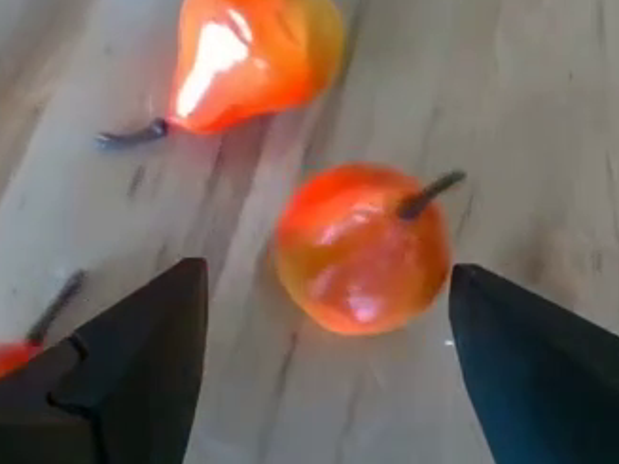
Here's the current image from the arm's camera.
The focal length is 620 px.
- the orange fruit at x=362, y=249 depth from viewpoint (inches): 4.1
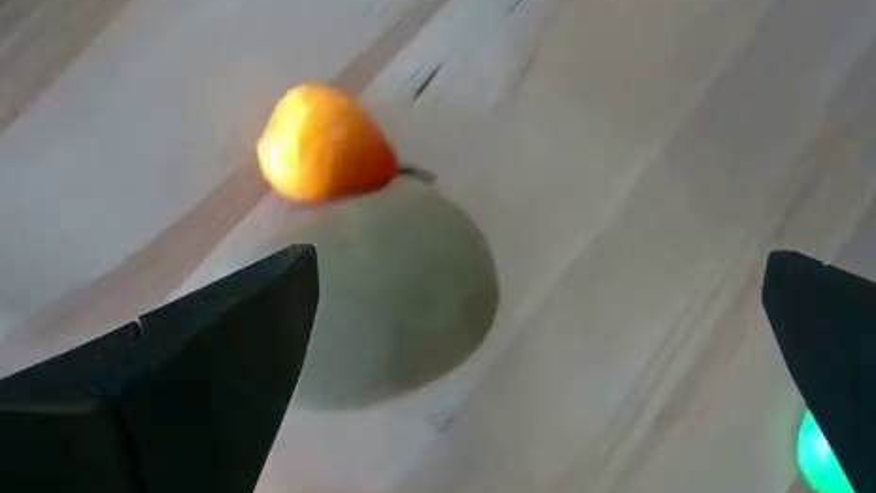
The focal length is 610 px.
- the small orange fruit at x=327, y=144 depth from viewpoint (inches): 6.0
